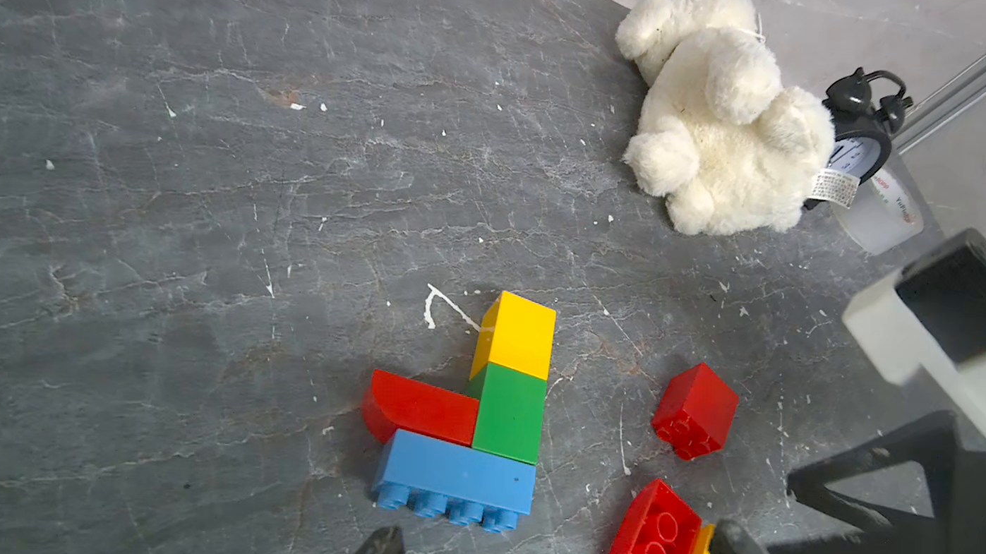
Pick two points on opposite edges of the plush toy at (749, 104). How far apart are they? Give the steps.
Actual span ≈ 13.0 cm
Endpoints: (641, 112), (819, 100)
Span in pixels = sqrt((819 - 641)^2 + (112 - 100)^2) = 178 px
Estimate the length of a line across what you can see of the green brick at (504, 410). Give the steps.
Actual span ≈ 3.7 cm
Endpoints: (497, 454), (511, 369)
Span in pixels = sqrt((511 - 497)^2 + (454 - 369)^2) = 86 px
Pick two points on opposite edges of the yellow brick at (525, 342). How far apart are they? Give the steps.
Actual span ≈ 3.7 cm
Endpoints: (480, 334), (552, 347)
Span in pixels = sqrt((552 - 480)^2 + (347 - 334)^2) = 73 px
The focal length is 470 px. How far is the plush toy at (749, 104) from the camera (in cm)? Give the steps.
Depth = focal length * actual span / span in pixels = 470 * 13.0 / 178 = 34.3 cm
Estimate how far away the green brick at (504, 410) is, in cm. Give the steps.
Depth = focal length * actual span / span in pixels = 470 * 3.7 / 86 = 20.2 cm
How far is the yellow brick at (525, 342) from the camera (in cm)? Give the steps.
Depth = focal length * actual span / span in pixels = 470 * 3.7 / 73 = 23.8 cm
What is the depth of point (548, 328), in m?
0.249
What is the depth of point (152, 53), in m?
0.248
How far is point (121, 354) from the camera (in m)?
0.187
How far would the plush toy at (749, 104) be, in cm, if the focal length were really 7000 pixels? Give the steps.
Depth = focal length * actual span / span in pixels = 7000 * 13.0 / 178 = 511.2 cm
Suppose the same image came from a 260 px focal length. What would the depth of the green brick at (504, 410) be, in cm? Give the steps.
Depth = focal length * actual span / span in pixels = 260 * 3.7 / 86 = 11.2 cm
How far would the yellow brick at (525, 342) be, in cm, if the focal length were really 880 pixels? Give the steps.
Depth = focal length * actual span / span in pixels = 880 * 3.7 / 73 = 44.6 cm
